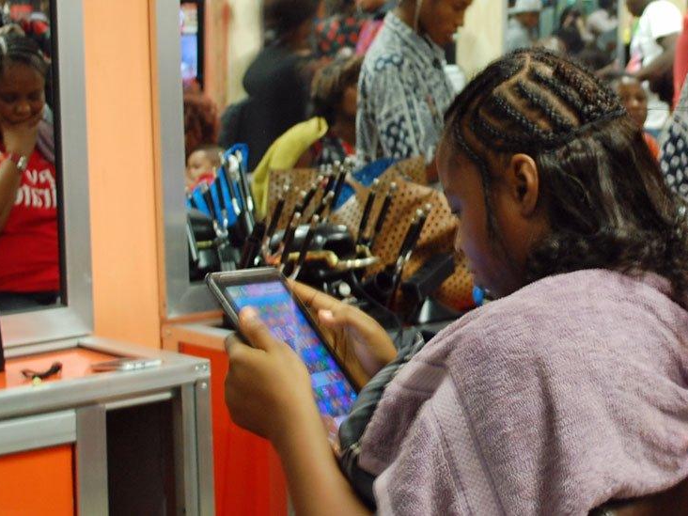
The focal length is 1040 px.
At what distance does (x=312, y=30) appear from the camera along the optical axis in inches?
107

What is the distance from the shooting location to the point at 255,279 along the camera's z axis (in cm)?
144

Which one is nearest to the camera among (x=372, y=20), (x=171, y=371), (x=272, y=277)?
(x=272, y=277)

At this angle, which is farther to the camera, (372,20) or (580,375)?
(372,20)

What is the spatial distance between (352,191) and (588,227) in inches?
66.5

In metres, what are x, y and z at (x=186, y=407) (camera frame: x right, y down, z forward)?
(-0.30, 0.29, 2.00)

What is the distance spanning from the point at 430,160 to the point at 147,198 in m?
0.84

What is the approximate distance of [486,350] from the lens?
0.98m

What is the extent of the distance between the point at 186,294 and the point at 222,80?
0.53 meters

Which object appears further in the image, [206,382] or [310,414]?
[206,382]

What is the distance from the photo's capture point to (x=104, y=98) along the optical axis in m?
2.36

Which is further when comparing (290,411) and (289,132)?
(289,132)

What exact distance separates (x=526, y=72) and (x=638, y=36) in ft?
8.53

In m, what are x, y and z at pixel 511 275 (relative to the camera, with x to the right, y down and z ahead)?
(0.19, 0.02, 1.16)

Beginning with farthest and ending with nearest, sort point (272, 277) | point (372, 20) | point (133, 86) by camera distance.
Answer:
1. point (372, 20)
2. point (133, 86)
3. point (272, 277)

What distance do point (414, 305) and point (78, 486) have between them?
1041mm

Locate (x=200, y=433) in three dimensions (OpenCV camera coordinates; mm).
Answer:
(-278, 341, 2023)

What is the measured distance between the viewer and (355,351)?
150cm

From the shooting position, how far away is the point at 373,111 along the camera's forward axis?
2.85 metres

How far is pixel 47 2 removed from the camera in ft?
7.29

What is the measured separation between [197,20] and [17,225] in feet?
2.20

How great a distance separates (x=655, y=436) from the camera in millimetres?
989

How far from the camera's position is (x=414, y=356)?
1.09 metres
